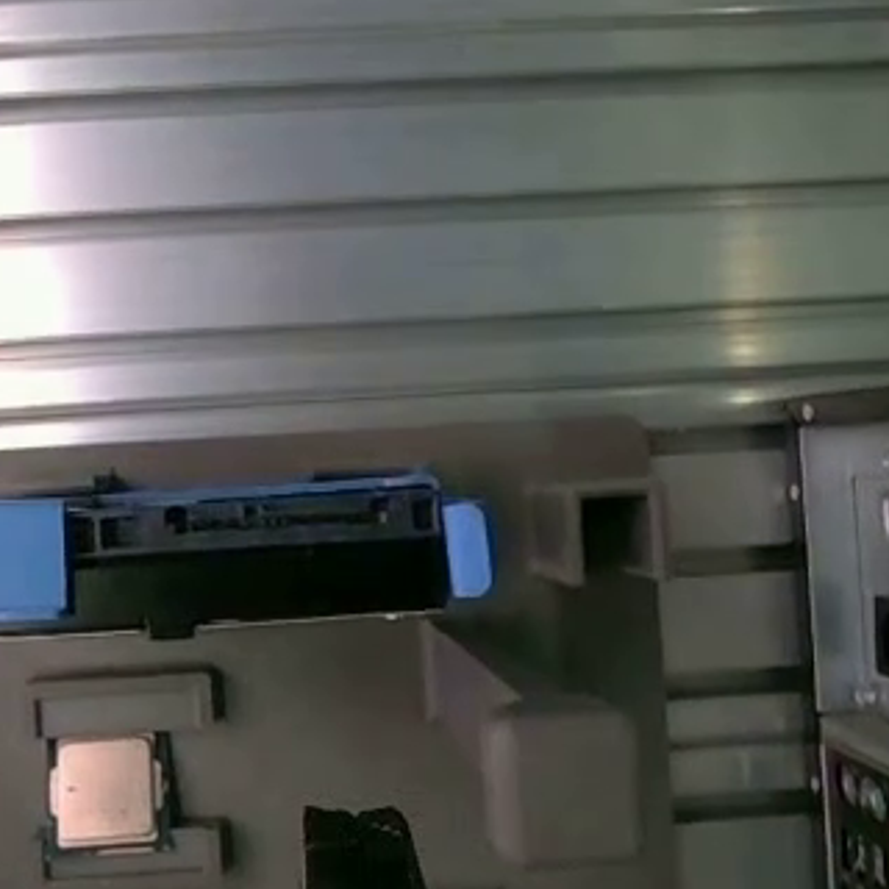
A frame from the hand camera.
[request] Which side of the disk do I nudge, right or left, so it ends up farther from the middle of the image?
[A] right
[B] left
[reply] A
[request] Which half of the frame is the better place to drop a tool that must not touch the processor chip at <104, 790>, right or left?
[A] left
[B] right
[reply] B
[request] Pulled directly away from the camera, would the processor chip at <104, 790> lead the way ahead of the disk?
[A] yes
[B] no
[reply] A
